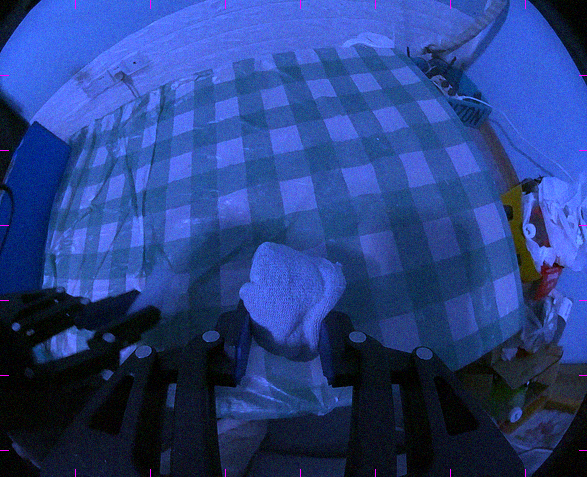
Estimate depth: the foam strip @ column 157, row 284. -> 14.3 cm
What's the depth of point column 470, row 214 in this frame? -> 15.5 cm
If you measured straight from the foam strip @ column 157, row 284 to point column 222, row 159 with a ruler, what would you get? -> 14.1 cm
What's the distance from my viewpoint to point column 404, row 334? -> 14.3 cm
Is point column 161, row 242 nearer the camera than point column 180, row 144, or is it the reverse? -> point column 161, row 242
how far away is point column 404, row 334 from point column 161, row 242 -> 22.9 cm
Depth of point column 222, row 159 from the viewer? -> 22.0 cm
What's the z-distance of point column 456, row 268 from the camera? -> 14.9 cm
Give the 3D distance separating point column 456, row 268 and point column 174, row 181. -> 28.6 cm
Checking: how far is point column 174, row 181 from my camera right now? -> 21.9 cm
